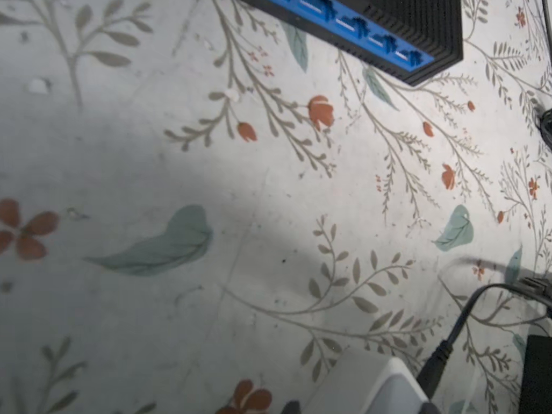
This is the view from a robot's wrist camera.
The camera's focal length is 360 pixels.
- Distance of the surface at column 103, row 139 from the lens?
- Around 9.9 centimetres.
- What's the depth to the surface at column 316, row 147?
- 12.9 centimetres, roughly.
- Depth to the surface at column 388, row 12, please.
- Looks like 11.7 centimetres.
